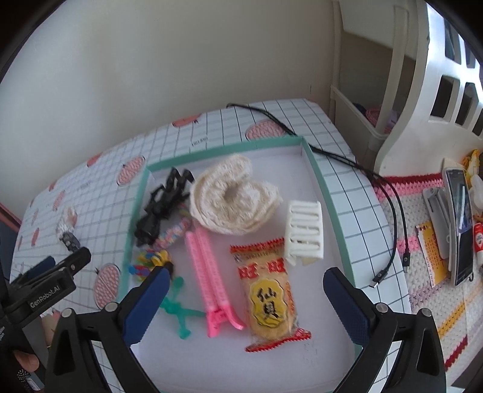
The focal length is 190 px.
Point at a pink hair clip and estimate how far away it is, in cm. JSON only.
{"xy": [208, 272], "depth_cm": 16.0}
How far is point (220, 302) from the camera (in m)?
0.14
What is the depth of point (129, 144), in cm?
35.0
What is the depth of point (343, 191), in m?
0.21
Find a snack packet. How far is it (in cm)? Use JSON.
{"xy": [269, 296], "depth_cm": 13.9}
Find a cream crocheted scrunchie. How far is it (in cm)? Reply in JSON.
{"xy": [235, 199], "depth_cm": 16.9}
